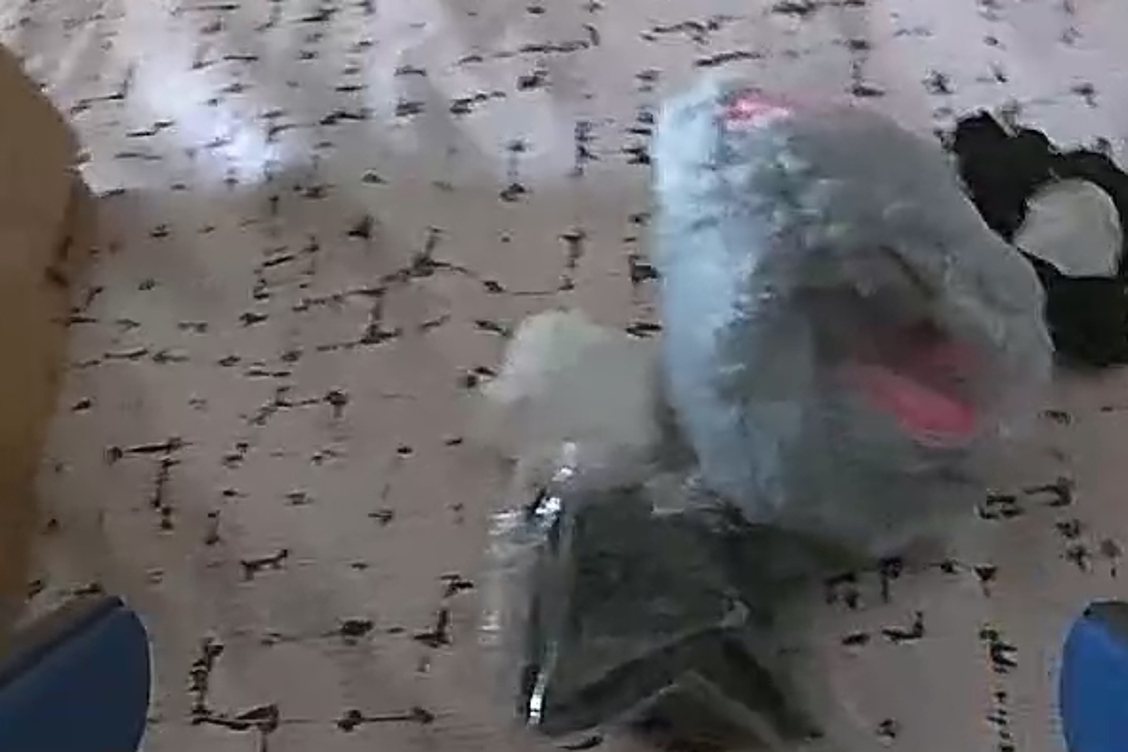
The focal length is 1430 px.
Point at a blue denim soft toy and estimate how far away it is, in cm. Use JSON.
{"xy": [850, 329], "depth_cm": 28.4}
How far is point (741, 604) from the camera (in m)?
0.279
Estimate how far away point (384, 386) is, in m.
0.386
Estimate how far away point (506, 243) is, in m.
0.419
